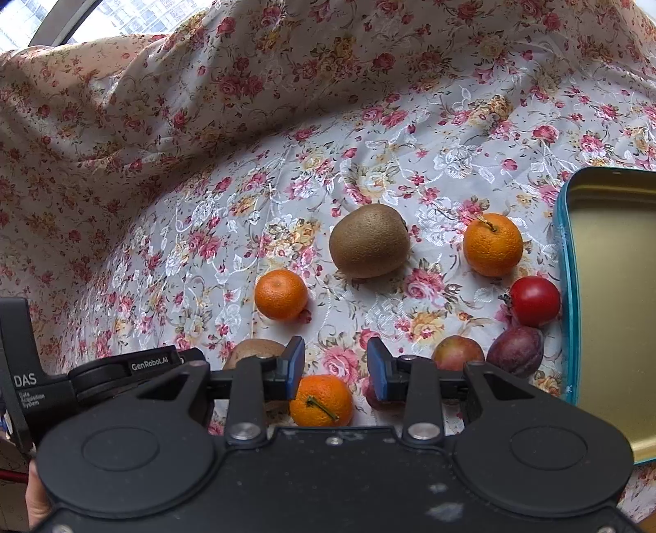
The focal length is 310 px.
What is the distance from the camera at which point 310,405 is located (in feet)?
0.58

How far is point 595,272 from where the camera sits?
0.542ft

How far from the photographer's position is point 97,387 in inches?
4.65

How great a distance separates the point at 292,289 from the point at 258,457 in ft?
0.58

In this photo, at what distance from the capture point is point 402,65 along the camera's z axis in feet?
0.93

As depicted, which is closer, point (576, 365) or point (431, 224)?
point (576, 365)

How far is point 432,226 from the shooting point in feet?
0.76

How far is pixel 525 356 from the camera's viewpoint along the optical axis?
5.74 inches

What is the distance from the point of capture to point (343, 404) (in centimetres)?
18.0

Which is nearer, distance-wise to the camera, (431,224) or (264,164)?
(431,224)

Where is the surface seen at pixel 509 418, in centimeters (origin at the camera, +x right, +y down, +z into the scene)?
(3.9, 3.4, 5.5)

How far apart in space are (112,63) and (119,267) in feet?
1.06

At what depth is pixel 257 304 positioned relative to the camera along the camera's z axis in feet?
0.74

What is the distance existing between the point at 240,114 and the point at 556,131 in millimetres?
361

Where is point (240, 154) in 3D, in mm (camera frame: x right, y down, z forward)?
(-124, -147, 361)

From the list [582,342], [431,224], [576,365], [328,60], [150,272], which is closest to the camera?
[576,365]

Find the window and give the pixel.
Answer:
(78, 20)

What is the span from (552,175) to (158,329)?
0.42 metres
